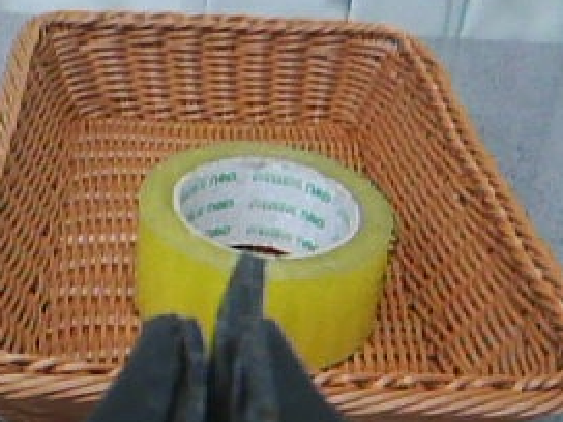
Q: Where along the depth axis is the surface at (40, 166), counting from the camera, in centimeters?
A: 50.4 cm.
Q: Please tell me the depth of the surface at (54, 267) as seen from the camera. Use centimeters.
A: 47.2 cm.
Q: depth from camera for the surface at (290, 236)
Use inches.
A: 19.1 in.
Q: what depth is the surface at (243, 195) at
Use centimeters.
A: 47.6 cm.
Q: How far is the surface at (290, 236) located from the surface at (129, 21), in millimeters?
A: 197 mm.
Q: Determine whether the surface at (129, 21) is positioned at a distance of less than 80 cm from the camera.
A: Yes.
